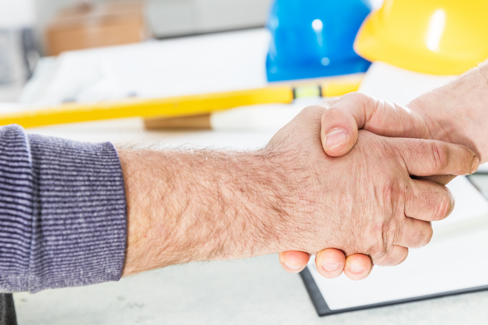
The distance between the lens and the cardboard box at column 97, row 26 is 9.8 ft.
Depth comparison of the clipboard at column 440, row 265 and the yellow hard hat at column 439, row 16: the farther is the yellow hard hat.
